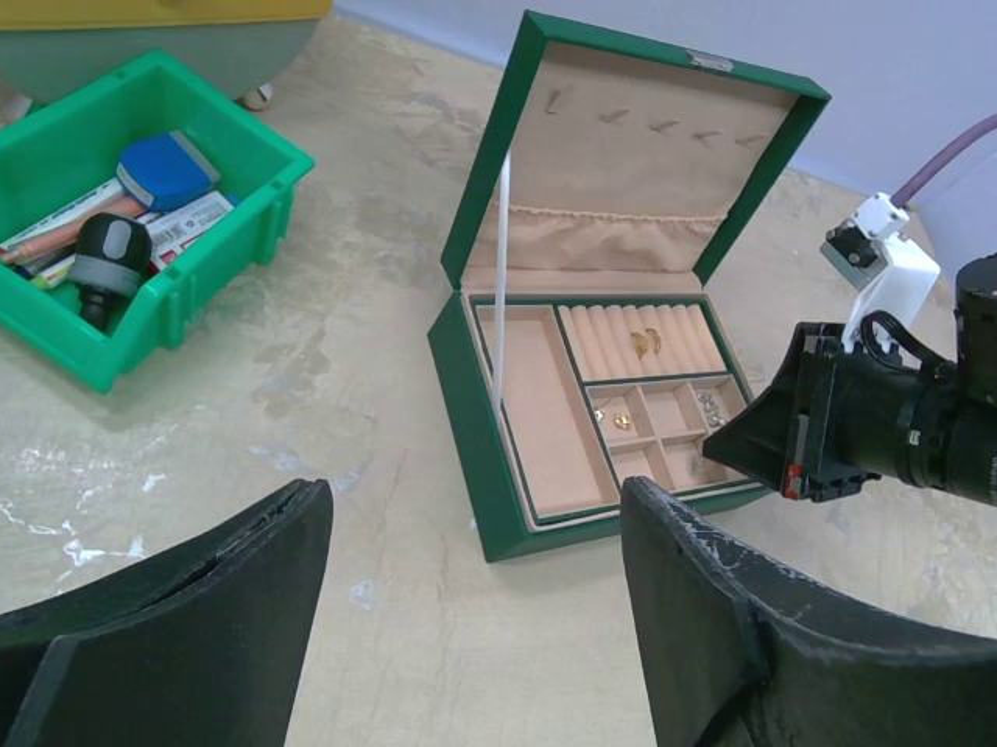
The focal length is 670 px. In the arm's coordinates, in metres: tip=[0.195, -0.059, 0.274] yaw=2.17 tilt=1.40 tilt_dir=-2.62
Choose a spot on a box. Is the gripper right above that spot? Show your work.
Box: pixel (524, 522)
Spot straight below the gripper: (296, 664)
Offset right in the picture ≈ 0.109 m
Offset up in the picture ≈ 0.078 m
Picture right, in the arm's axes = (cos(yaw), sin(yaw)) = (cos(2.17), sin(2.17)) = (-0.564, 0.826)
Picture up, in the arm's axes = (-sin(yaw), cos(yaw)) = (-0.826, -0.564)
Move = offset right · picture right + offset up · picture up = 0.109 · (-0.564, 0.826) + 0.078 · (-0.826, -0.564) = (-0.126, 0.046) m
Target = tip + move = (0.195, -0.059) + (-0.126, 0.046) = (0.069, -0.013) m
Distance to move = √((-0.126)² + 0.046²) = 0.134 m
Lined up (within 0.02 m)? 0.134 ≥ 0.02, so no
